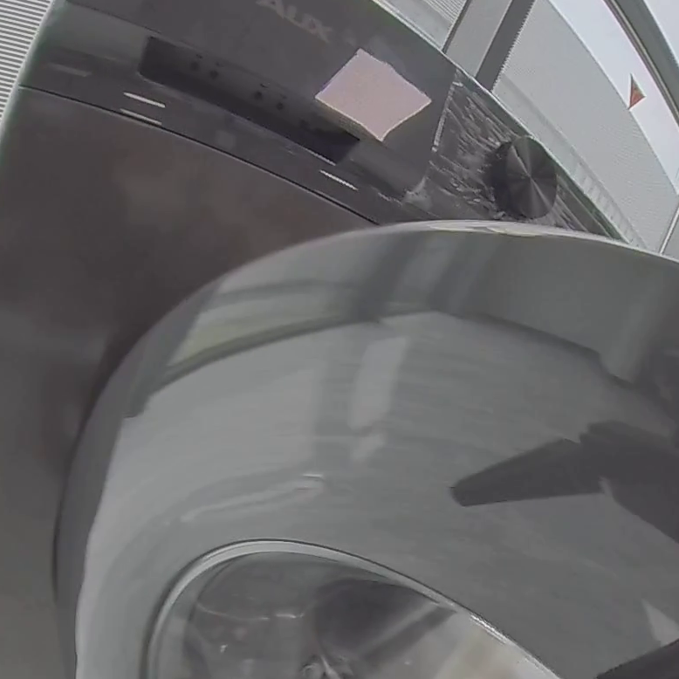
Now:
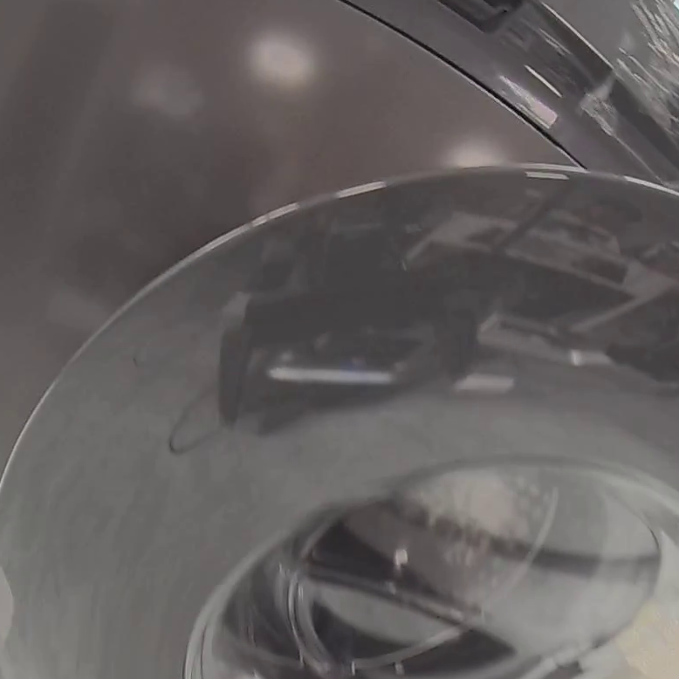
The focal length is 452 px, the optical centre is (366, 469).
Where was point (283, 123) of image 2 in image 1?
[211, 256]
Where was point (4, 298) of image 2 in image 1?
[40, 382]
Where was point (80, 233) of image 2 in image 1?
[90, 337]
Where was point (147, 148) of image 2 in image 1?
[128, 281]
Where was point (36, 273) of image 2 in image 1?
[62, 365]
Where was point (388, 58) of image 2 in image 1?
[273, 202]
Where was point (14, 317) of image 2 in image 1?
[48, 393]
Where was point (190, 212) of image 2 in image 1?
[159, 318]
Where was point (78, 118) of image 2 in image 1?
[79, 264]
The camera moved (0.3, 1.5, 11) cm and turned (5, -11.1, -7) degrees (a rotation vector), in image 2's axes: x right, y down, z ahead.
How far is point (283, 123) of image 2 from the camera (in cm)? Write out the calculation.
Same point in image 1: (211, 256)
Lens distortion: too large to triangulate
Depth ~ 12.3 cm
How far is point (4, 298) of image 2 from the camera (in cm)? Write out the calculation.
Same point in image 1: (40, 382)
Lens distortion: too large to triangulate
Depth ~ 12.4 cm
